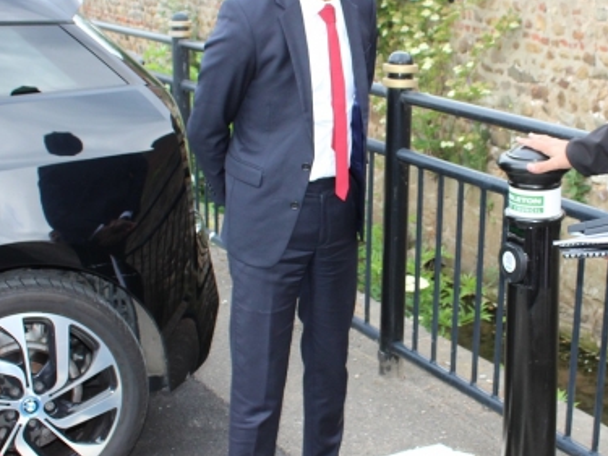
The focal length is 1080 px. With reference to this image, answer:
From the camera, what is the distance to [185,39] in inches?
245

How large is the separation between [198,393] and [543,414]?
5.96 ft

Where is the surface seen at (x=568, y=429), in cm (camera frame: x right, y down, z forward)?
(97, 74, 389)

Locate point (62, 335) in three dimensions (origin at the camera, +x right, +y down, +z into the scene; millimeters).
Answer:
(-769, 343, 3579)

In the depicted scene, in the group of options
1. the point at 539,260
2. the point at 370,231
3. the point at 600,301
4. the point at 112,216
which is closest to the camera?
the point at 539,260

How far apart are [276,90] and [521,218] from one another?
0.80 meters

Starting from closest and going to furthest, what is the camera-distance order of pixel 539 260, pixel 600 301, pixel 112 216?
pixel 539 260, pixel 112 216, pixel 600 301

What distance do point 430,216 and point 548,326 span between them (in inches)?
252

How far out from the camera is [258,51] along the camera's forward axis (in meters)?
3.06

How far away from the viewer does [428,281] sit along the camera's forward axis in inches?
328

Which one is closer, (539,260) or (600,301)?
(539,260)

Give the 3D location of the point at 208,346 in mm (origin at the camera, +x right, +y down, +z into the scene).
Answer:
(-350, 439, 4072)

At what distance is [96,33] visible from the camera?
394 cm

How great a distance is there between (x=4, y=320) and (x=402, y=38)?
794 cm

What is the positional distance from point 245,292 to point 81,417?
83 centimetres

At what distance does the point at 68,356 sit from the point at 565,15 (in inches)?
264

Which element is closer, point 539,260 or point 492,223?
point 539,260

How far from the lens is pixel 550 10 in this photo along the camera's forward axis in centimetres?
934

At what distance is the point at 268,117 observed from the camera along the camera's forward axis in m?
3.13

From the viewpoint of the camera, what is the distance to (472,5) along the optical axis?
10.4 metres

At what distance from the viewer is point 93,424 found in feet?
12.4

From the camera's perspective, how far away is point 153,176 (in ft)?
12.4

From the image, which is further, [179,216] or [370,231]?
[370,231]
